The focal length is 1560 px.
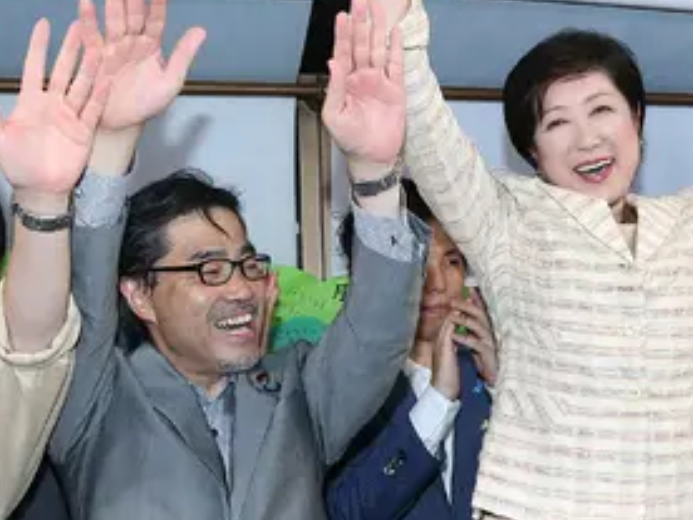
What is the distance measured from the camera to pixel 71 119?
2.36m

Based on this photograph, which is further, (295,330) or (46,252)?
(295,330)

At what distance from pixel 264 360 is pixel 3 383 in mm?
474

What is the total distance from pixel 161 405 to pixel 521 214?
0.63m

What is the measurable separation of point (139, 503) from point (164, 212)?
0.50m

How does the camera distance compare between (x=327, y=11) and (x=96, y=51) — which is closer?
(x=96, y=51)

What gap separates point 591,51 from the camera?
2450 millimetres

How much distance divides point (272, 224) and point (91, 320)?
1.81 m

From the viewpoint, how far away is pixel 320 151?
4201mm

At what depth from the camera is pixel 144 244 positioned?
8.53 ft

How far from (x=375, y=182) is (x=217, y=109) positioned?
74.8 inches

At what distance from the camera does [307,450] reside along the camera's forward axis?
249 cm

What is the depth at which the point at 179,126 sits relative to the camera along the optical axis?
13.8 ft

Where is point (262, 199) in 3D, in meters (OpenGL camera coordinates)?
(-0.22, 0.16, -4.20)

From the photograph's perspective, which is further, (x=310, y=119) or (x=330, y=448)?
(x=310, y=119)

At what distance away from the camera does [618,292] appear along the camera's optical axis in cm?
234

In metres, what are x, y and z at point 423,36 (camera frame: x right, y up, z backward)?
(0.12, 0.34, -2.40)

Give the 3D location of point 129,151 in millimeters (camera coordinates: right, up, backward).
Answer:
(-330, 165, -2464)

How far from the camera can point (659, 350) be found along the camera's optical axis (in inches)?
92.0

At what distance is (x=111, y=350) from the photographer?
2482 mm

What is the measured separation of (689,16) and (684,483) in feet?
6.84
